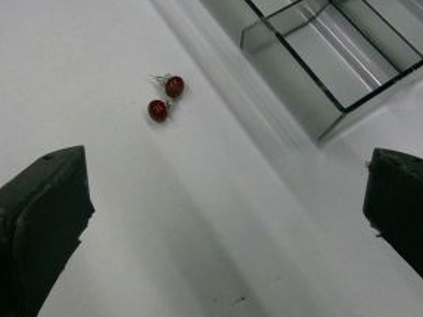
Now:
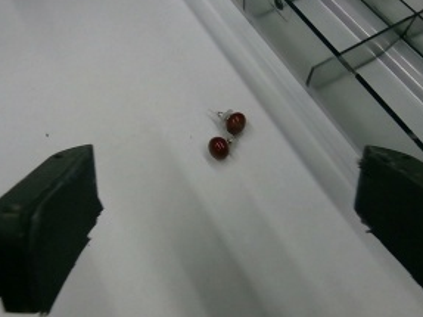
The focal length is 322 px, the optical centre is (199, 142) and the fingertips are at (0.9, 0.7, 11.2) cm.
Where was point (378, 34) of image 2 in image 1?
out of view
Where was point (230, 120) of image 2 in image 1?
[168, 84]
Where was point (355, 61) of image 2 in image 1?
[287, 25]
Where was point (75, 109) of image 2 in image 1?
[16, 79]
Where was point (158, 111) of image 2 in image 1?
[99, 77]
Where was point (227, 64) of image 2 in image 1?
[168, 30]
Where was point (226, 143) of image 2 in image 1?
[164, 106]
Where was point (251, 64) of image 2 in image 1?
[191, 30]
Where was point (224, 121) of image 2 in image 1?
[163, 85]
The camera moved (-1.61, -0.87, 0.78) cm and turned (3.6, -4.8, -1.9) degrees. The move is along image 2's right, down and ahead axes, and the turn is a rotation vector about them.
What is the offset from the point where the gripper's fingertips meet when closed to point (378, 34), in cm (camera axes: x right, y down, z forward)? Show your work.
Match in image 1: out of view, so can't triangulate
Depth by eye: about 14.9 cm
Right of the camera = (x - centre x) * depth / focal length = (378 - 199) * 14.9 / 322 = 8.3 cm
Down from the camera = (y - centre y) * depth / focal length = (34 - 142) * 14.9 / 322 = -5.0 cm
From the fingertips = (right, down, depth) - fingertips = (8.3, -5.0, 14.9) - (0.9, 0.7, 11.2) = (7.4, -5.7, 3.7) cm
Between the fingers? no
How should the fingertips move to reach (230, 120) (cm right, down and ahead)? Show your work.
Match in image 1: (168, 84)
Lens distortion: small
With the camera's turn undone = (168, 84) rotated by (-3.6, 4.8, 1.9) degrees = (197, 104)
Shift in x = 197 - 230 = -33 px
Pixels from centre = 197 - 199 = -2 px
Depth = (focal length * move right - pixels from centre * move ahead) / shift = (322 * (-1.61) - (-2) * 0.78) / (-33) = (-518.42 - (-1.56)) / (-33) = -516.86 / (-33) = 15.7 cm
Right of the camera = (x - centre x) * depth / focal length = (230 - 199) * 15.7 / 322 = 1.5 cm
Down from the camera = (y - centre y) * depth / focal length = (120 - 142) * 15.7 / 322 = -1.1 cm
From the fingertips = (right, down, depth) - fingertips = (1.5, -1.1, 15.7) - (0.9, 0.7, 11.2) = (0.6, -1.8, 4.5) cm
Between the fingers? no
